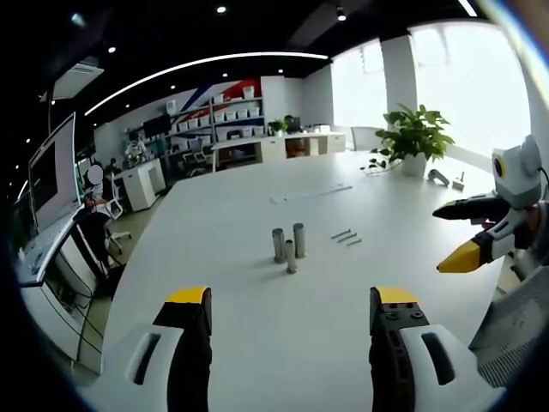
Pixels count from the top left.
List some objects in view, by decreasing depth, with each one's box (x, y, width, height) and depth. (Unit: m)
- white storage bin: [253, 126, 12, 10], 4.794 m
- white storage bin: [250, 107, 10, 11], 4.571 m
- white storage bin: [238, 108, 10, 11], 4.467 m
- white storage bin: [243, 86, 12, 14], 4.336 m
- white storage bin: [214, 112, 11, 12], 4.310 m
- white storage bin: [199, 115, 11, 12], 4.278 m
- green potted plant: [269, 119, 18, 17], 3.116 m
- white cabinet: [259, 137, 28, 26], 2.854 m
- computer monitor: [143, 115, 29, 22], 2.756 m
- green potted plant: [369, 104, 86, 74], 0.633 m
- metal cylinder: [293, 223, 12, 35], 0.305 m
- metal cylinder: [272, 228, 14, 36], 0.297 m
- metal cylinder: [285, 239, 13, 35], 0.294 m

